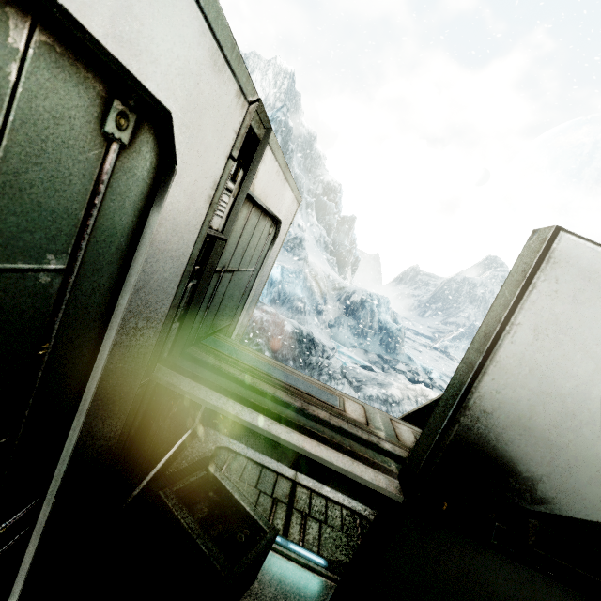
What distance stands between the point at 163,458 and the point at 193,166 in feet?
7.78

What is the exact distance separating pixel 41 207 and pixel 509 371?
5.33 feet

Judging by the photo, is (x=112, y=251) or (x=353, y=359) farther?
(x=353, y=359)

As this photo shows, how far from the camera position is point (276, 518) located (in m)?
2.65

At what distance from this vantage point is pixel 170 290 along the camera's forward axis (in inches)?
49.1

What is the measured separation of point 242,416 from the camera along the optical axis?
142 centimetres

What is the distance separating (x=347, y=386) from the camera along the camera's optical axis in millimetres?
13648

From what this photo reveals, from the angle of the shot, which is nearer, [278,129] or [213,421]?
[213,421]

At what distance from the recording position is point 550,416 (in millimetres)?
1260

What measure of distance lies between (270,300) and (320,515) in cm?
1909

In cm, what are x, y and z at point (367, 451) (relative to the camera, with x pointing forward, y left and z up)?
(161, -36, -81)

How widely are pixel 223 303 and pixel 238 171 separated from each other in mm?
967

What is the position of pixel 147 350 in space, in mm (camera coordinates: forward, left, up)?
(1293, 657, -216)

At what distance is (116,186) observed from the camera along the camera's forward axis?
2.57ft

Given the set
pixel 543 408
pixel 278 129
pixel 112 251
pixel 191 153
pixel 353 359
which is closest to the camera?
pixel 112 251

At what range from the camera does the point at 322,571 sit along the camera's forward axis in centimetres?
236

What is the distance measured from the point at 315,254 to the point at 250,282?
111ft

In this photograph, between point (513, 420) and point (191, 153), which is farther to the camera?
point (513, 420)

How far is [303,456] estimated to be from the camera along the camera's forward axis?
3.31 meters

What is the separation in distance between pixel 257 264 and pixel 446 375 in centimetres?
3595

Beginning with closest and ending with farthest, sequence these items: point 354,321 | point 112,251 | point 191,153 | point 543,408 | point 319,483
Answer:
point 112,251 < point 191,153 < point 543,408 < point 319,483 < point 354,321

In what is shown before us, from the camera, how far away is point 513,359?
125 cm

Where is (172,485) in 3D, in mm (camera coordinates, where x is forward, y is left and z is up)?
(2002, 854, -1229)
